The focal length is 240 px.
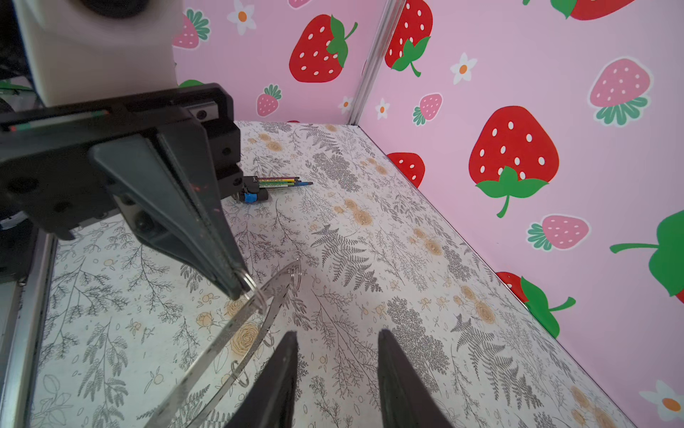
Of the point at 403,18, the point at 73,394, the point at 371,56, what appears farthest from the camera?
the point at 371,56

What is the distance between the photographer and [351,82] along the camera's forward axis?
0.801m

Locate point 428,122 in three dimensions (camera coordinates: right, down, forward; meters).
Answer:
(0.252, -0.223, 0.670)

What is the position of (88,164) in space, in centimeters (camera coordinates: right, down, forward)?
(-10.7, -1.8, 10.2)

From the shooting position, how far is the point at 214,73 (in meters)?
0.590

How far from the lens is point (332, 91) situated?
0.788 m

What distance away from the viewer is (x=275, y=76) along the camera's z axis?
66.5 centimetres

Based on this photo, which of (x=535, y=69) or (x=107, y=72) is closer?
(x=107, y=72)

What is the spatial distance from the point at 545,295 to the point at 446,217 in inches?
10.10

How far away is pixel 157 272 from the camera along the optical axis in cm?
31.9

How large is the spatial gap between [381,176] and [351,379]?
0.474 metres

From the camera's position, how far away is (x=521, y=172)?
51.1 cm

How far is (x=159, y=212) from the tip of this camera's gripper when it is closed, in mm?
90

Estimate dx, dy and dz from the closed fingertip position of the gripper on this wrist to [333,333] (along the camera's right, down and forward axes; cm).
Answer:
(-0.5, 11.6, 24.6)

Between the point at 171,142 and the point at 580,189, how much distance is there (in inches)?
24.43

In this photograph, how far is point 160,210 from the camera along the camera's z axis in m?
0.101

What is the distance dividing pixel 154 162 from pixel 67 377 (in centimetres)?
27.8

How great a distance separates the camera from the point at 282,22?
59.2 centimetres

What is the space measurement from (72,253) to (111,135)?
0.324 meters

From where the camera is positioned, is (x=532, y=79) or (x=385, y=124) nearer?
(x=532, y=79)

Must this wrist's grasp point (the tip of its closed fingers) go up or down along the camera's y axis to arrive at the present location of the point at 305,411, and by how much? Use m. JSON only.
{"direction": "down", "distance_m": 0.165}

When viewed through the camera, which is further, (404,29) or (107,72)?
(404,29)

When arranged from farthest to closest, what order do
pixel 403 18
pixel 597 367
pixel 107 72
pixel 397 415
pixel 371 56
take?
pixel 371 56 → pixel 403 18 → pixel 597 367 → pixel 107 72 → pixel 397 415

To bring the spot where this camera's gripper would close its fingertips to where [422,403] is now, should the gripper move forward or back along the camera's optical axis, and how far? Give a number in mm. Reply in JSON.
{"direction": "back", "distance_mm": 33}

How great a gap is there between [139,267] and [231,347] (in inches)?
6.33

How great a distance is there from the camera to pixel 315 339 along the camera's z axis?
328 mm

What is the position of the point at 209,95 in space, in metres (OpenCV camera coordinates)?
(-0.076, -0.063, 0.143)
